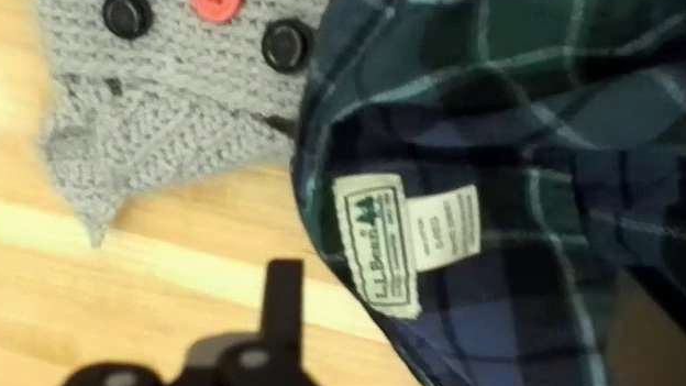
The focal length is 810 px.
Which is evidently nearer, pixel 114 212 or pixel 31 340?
pixel 114 212

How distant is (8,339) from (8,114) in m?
0.143

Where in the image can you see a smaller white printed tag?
[446,225]

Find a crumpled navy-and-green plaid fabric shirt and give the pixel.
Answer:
[672,103]

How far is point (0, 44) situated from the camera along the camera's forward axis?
0.322 m

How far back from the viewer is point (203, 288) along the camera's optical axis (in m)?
0.375

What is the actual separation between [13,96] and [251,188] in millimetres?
106

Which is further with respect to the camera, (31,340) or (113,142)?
(31,340)

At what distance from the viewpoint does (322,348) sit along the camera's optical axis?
0.382 metres

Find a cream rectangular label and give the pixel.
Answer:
(378,245)

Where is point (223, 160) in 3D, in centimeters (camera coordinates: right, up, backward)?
(-4.7, 1.3, -31.4)

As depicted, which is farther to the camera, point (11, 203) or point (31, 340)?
point (31, 340)

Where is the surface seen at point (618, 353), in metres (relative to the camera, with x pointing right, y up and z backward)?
(0.057, -0.034, -0.169)

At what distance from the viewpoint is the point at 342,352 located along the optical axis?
381mm

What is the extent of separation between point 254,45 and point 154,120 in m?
0.055

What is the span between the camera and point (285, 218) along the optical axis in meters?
0.344

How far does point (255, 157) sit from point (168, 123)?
0.037 meters

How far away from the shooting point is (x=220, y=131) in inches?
12.15

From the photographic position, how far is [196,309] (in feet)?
1.260

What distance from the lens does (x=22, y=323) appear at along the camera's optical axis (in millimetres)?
414
